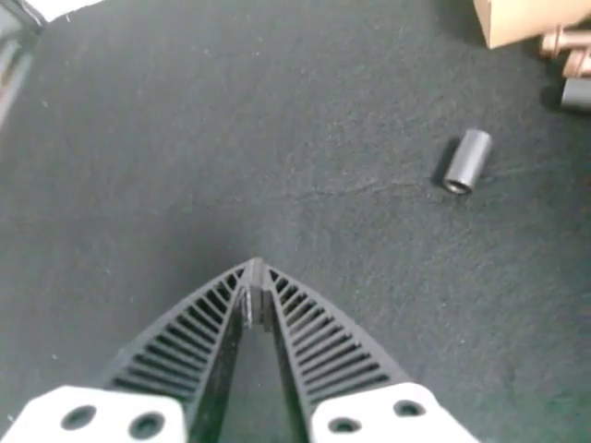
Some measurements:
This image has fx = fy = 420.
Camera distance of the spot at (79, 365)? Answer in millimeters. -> 298 millimeters
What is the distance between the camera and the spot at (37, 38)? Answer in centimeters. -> 53.0 centimeters
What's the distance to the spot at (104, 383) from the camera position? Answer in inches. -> 3.2 inches
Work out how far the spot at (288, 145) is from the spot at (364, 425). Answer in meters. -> 0.247 meters
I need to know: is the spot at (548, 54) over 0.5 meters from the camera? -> nope
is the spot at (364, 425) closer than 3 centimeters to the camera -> nope
